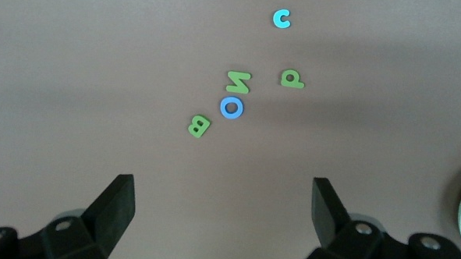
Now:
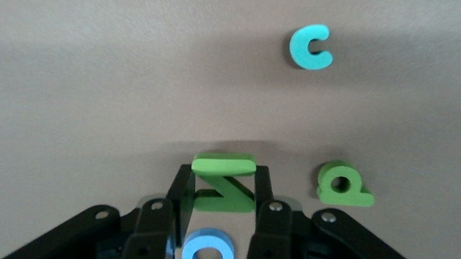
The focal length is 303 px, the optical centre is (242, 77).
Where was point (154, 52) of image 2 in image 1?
[215, 16]
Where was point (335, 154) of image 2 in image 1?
[289, 66]
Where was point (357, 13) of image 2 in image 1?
[302, 5]
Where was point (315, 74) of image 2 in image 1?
[283, 29]
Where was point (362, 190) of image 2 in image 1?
[299, 81]
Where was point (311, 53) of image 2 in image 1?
[281, 21]
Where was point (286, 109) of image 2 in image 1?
[270, 44]
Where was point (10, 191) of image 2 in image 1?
[147, 73]
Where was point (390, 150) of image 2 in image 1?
[313, 65]
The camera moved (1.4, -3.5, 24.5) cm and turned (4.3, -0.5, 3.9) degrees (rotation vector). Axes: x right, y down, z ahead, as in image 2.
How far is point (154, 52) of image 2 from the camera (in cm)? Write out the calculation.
Same point in image 1: (215, 16)
Lens distortion: small
With the camera's turn undone = (215, 16) rotated by (-4.3, 0.5, -3.9) degrees = (215, 41)
Parallax in x = 215 - 154 = 61 px
Pixels from centre = 215 - 242 = -27 px
Depth = (focal length * move right - pixels from centre * move ahead) / parallax = (303 * 1.4 - (-27) * 24.5) / 61 = (424.2 - (-661.5)) / 61 = 1085.7 / 61 = 17.8 cm
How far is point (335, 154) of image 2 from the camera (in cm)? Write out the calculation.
Same point in image 1: (289, 66)
Lens distortion: small
With the camera's turn undone = (289, 66) rotated by (-4.3, 0.5, -3.9) degrees = (292, 85)
Parallax in y = 85 - 154 = -69 px
Pixels from centre = 85 - 77 = 8 px
Depth = (focal length * move down - pixels from centre * move ahead) / parallax = (303 * (-3.5) - 8 * 24.5) / (-69) = (-1060.5 - 196) / (-69) = -1256.5 / (-69) = 18.2 cm
